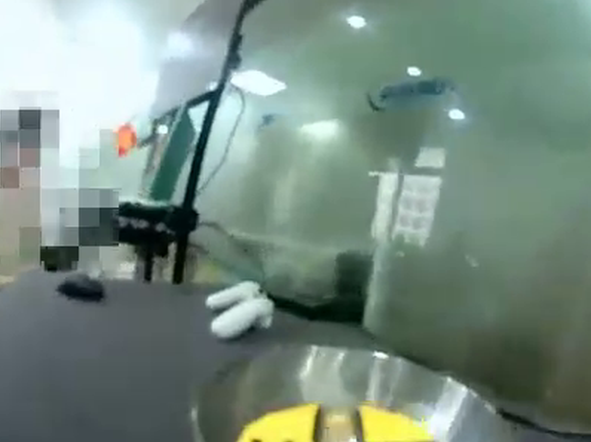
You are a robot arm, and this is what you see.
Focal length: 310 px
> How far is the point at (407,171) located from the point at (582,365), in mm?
Approximately 484 millimeters.
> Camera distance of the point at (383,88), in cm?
Approximately 68.1 centimeters.
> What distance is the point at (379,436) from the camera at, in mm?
Approximately 75 millimeters.
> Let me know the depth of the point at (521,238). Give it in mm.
Approximately 391 millimeters.
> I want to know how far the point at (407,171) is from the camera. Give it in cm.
Approximately 60.0 centimeters.
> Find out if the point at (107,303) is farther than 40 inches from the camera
No.
